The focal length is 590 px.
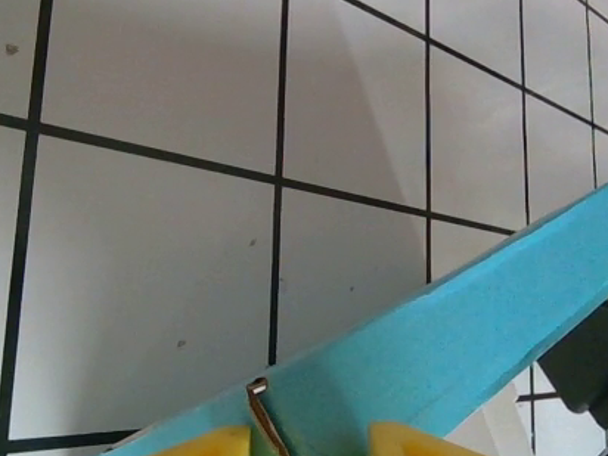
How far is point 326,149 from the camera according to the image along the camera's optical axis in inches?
10.65

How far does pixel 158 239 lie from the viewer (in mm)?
212

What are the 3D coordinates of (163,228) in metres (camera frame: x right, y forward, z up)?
(-0.052, 0.214, 0.000)

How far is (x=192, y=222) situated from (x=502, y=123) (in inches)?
9.13

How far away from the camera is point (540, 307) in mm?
128

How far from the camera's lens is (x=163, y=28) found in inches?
8.78

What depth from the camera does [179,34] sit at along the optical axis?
228 millimetres

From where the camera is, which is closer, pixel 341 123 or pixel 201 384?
pixel 201 384

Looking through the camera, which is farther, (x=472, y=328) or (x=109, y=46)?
(x=109, y=46)

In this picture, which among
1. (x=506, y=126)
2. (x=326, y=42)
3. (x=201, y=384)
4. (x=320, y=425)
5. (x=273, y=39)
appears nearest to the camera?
(x=320, y=425)

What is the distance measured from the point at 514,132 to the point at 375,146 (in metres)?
0.133

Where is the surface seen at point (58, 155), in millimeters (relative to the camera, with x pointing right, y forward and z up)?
(-81, 193, 24)

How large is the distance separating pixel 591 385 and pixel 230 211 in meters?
0.160

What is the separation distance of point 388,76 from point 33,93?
0.179 meters

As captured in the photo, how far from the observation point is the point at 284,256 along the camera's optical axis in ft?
0.813

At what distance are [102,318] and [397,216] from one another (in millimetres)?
158

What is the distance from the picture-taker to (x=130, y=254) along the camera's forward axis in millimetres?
205

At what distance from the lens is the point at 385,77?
11.92 inches

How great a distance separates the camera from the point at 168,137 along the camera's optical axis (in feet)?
0.721

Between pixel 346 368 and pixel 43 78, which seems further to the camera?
pixel 43 78

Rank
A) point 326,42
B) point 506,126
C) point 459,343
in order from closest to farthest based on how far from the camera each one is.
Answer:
point 459,343, point 326,42, point 506,126

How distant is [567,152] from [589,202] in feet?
0.954

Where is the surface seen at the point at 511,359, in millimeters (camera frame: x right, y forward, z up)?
(42, 117, -26)
